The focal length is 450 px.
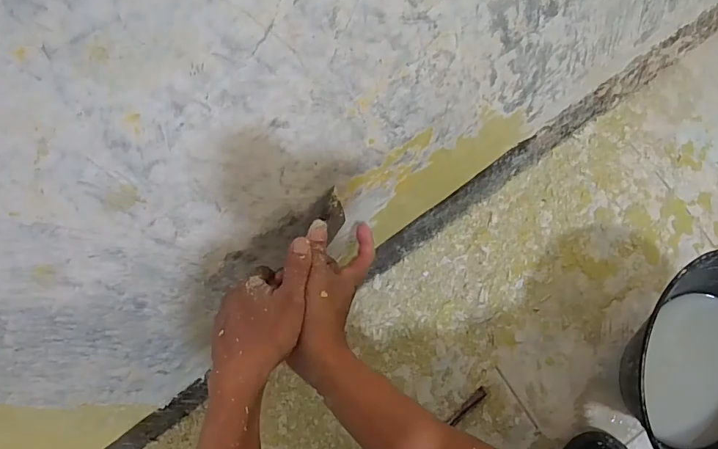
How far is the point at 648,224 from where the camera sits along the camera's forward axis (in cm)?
58.0

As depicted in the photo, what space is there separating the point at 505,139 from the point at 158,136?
42.6cm

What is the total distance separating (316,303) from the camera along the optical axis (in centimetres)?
37.3

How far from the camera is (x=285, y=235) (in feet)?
1.46

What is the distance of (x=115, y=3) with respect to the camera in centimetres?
18.2

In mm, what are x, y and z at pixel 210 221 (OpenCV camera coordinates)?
(-123, -5, 360)

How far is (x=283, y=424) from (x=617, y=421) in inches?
20.14

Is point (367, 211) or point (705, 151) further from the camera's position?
point (705, 151)

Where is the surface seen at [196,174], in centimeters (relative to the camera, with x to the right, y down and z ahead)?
(-11.6, -3.9, 31.0)

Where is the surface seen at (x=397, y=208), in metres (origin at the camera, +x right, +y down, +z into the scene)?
(0.045, -0.019, 0.526)

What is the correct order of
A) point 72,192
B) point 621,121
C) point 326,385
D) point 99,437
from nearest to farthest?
point 72,192 → point 326,385 → point 99,437 → point 621,121

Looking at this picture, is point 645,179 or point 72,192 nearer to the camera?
point 72,192

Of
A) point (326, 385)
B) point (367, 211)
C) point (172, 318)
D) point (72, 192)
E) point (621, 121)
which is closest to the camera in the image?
point (72, 192)

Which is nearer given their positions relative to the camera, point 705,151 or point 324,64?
point 324,64

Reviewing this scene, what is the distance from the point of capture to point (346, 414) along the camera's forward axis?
1.185 feet

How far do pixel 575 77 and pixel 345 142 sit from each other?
0.34m

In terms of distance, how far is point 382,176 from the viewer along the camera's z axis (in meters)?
0.46

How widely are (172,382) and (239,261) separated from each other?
0.28 m

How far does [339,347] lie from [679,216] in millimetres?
560

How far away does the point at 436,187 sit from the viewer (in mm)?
547

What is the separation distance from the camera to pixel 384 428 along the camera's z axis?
0.35 m

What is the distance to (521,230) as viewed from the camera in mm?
639

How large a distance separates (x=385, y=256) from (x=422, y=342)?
135 mm
